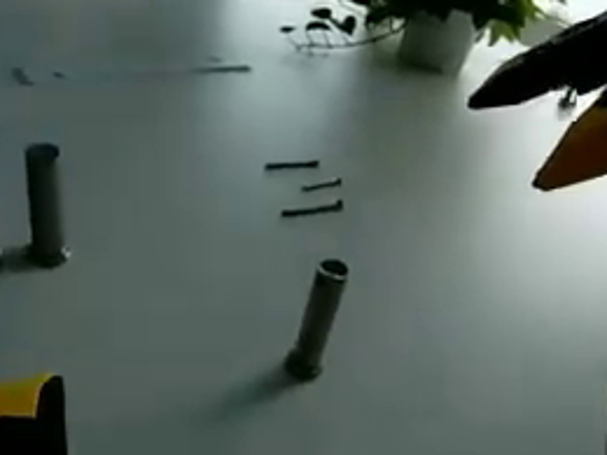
Determine the distance from the spot at (185,171) to the spot at (33,346). Use inches.
Close to 7.7in.

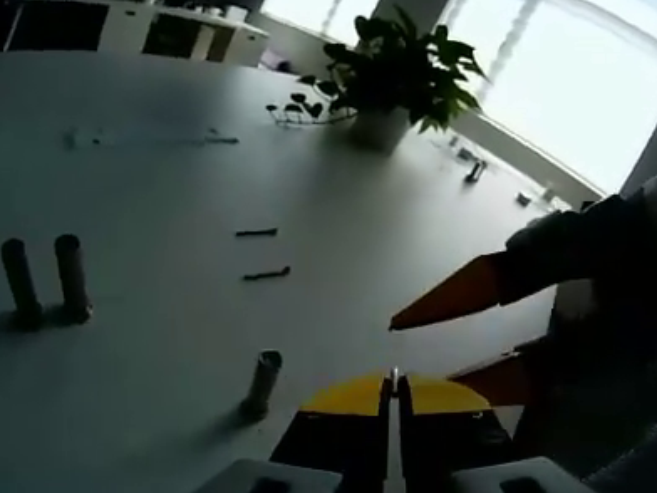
Determine the distance from the spot at (495,46) to the spot at (319,39). Use inches.
Close to 70.5in.

